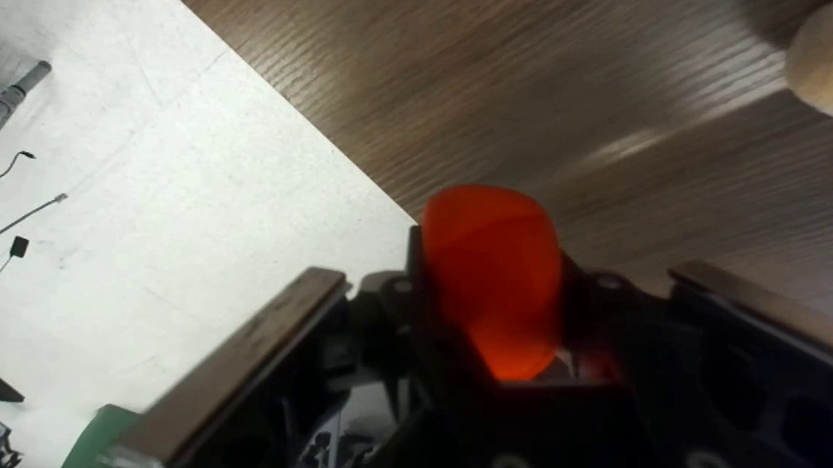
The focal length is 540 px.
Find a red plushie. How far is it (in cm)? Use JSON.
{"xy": [493, 245], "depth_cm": 14.0}
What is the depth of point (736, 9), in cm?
16.1
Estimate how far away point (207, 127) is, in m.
1.149
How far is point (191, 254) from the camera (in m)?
1.455
